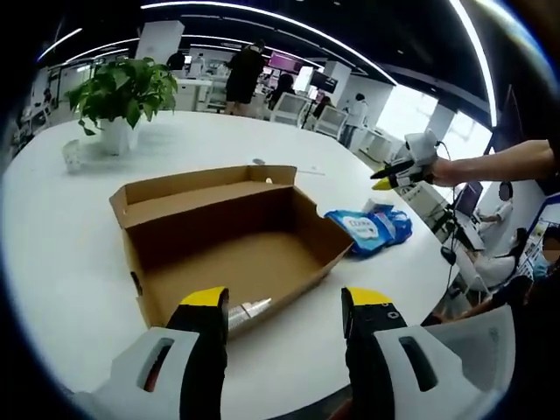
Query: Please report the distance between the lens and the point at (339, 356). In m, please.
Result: Approximately 0.196 m
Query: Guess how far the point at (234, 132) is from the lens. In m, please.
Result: Approximately 0.726 m
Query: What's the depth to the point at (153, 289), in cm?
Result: Approximately 18.7 cm
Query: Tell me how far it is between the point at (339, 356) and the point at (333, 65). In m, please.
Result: Approximately 7.190 m
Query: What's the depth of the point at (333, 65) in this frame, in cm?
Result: Approximately 489.0 cm
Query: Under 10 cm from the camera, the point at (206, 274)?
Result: No
